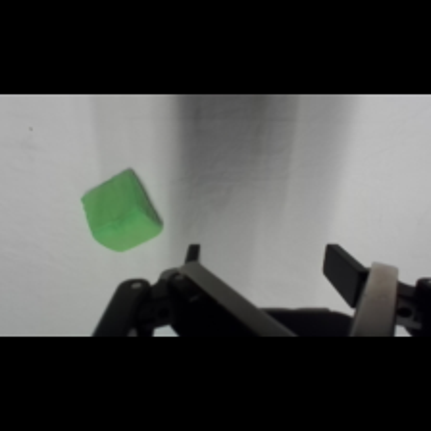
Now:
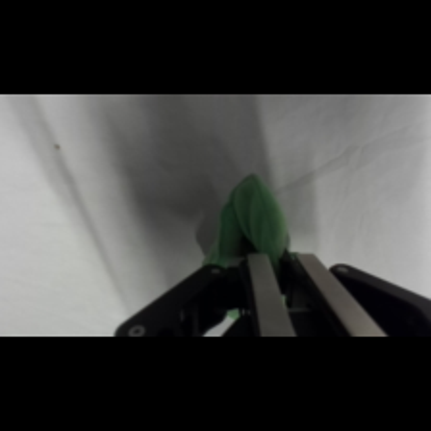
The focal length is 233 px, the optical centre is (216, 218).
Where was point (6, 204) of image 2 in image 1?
out of view
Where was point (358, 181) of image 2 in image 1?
[198, 193]
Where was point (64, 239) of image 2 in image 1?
[23, 179]
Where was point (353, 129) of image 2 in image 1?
[196, 165]
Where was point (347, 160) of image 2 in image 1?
[192, 180]
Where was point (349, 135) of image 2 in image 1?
[194, 167]
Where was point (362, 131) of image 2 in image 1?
[201, 167]
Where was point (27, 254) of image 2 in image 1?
out of view
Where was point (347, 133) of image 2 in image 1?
[193, 166]
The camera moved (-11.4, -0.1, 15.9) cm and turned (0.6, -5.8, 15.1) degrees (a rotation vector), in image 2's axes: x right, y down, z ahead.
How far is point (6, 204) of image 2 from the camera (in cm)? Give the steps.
Match in image 1: out of view, so can't triangulate
Depth by eye ≈ 17.1 cm
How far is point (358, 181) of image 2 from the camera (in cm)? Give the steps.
Match in image 1: (198, 193)
Lens distortion: small
With the camera's turn undone = (198, 193) rotated by (-0.6, 5.8, -15.1) degrees = (216, 198)
Disparity in x = 216 − 358 = -142 px
Pixels from centre = 216 − 216 = 0 px
Depth = (focal length × move right − pixels from centre × move ahead) / disparity = (233 × (-11.4) − 0 × 15.9) / (-142) = (-2656.2 − 0) / (-142) = -2656.2 / (-142) = 18.7 cm
